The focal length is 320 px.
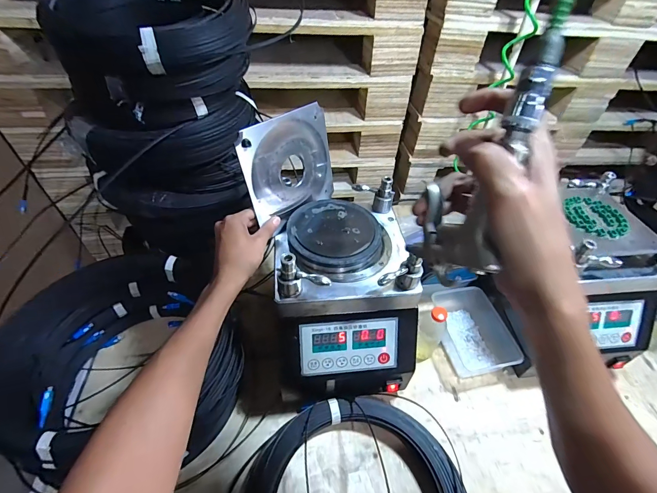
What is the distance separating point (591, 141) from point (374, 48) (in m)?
0.939

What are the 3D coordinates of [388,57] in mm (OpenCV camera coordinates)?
(152, -472, 800)

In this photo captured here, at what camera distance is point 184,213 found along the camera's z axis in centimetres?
63.3

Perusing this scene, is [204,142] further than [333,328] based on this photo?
Yes

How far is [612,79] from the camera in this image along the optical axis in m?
0.881

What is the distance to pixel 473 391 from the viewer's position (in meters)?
0.604

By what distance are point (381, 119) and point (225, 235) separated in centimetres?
65.2

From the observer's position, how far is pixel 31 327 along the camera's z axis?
46.9cm

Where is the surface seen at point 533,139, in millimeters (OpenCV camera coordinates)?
(137, -71, 211)

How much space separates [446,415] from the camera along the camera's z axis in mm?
574

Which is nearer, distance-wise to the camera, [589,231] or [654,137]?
[589,231]

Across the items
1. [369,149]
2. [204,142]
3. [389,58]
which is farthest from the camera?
[369,149]

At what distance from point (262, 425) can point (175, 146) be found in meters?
0.497

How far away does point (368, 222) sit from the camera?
1.724 feet

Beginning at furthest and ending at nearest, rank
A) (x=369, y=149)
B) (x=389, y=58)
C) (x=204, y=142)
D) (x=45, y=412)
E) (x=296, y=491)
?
(x=369, y=149)
(x=389, y=58)
(x=204, y=142)
(x=296, y=491)
(x=45, y=412)

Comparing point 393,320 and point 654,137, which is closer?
point 393,320

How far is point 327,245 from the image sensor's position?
1.593ft

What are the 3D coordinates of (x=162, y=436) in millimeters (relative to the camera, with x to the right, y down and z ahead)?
(-144, 165, 284)

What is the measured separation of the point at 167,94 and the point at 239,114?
0.137m

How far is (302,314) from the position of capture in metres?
0.465

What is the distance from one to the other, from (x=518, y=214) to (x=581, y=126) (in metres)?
1.078

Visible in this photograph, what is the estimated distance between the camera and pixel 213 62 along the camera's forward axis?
20.49 inches

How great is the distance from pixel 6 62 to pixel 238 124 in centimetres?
56.5
